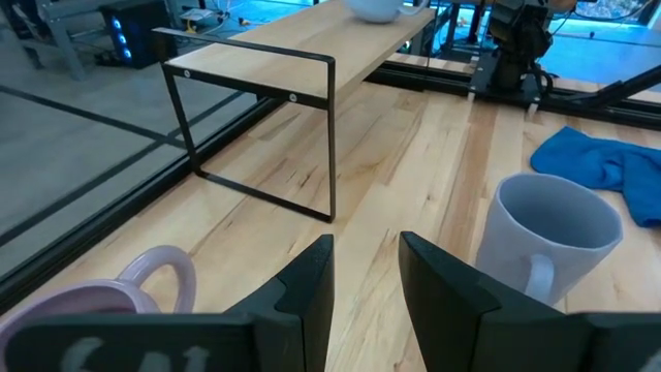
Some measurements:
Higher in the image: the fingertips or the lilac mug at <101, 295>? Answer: the fingertips
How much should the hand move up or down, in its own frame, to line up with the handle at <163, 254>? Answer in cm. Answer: down 6.6
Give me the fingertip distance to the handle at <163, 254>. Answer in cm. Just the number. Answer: 17.8
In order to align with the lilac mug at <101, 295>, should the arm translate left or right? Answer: left
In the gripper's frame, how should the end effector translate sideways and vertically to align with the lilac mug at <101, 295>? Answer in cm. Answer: left 14.4 and down 6.7
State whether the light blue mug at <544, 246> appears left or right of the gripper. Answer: right
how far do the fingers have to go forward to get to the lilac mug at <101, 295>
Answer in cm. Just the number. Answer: 6.2
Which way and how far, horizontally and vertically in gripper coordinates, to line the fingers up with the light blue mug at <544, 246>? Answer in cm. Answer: right 13.6 and down 6.1
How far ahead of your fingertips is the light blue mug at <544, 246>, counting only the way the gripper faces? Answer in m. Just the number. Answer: 0.108
